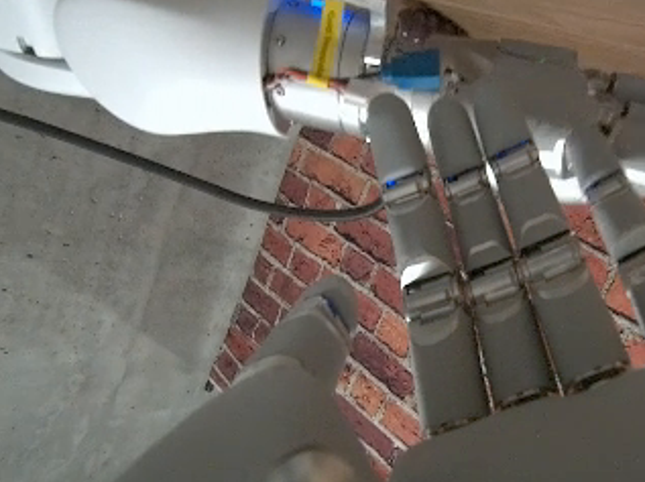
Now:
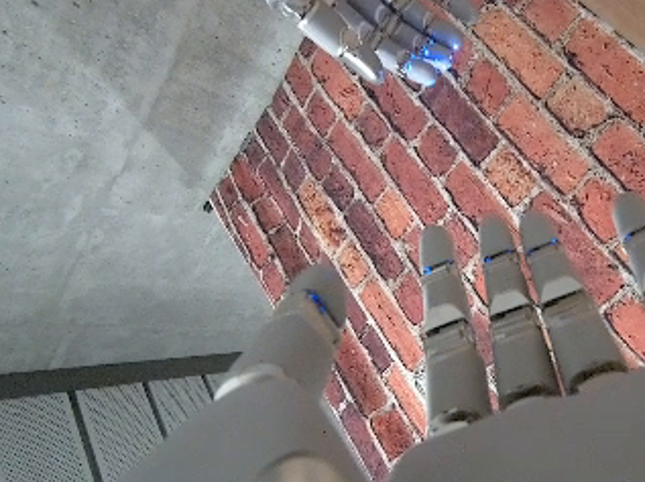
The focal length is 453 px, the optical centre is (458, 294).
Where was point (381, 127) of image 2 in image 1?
[365, 262]
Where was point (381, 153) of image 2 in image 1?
[370, 284]
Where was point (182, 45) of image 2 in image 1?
[164, 249]
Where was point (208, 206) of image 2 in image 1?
[209, 385]
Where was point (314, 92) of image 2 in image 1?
[294, 251]
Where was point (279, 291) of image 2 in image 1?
hidden
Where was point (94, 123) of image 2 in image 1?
[92, 343]
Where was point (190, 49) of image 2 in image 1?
[172, 250]
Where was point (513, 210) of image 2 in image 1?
hidden
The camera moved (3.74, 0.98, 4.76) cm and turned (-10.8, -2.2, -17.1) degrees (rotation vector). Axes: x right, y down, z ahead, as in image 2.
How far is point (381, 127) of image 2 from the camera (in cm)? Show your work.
In image 1: (365, 262)
Lens distortion: small, but non-square pixels can throw off triangulation
Depth: about 87.4 cm
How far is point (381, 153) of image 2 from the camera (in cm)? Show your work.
In image 1: (370, 284)
Lens distortion: small, but non-square pixels can throw off triangulation
Depth: about 87.3 cm
